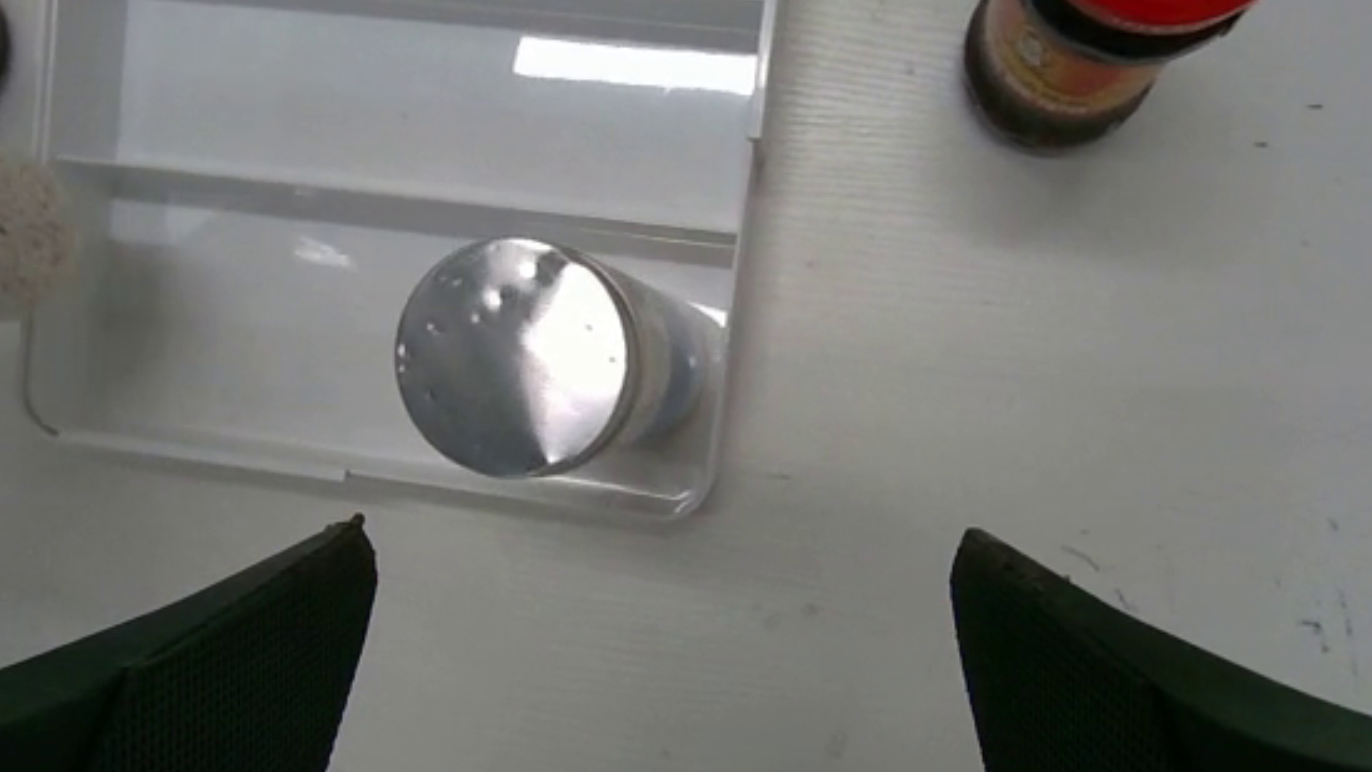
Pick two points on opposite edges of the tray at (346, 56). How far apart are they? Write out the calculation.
True span: about 26.9 cm
Edge pixels: (40, 126), (751, 172)
Apparent span = sqrt((751 - 40)^2 + (172 - 126)^2) = 712 px
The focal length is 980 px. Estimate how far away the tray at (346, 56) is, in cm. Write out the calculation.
Distance = focal length * true span / apparent span = 980 * 26.9 / 712 = 37.0 cm
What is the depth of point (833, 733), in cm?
37.9
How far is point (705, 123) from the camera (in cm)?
36.9
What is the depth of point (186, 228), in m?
0.396
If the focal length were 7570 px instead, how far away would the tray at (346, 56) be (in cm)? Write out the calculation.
Distance = focal length * true span / apparent span = 7570 * 26.9 / 712 = 286.0 cm
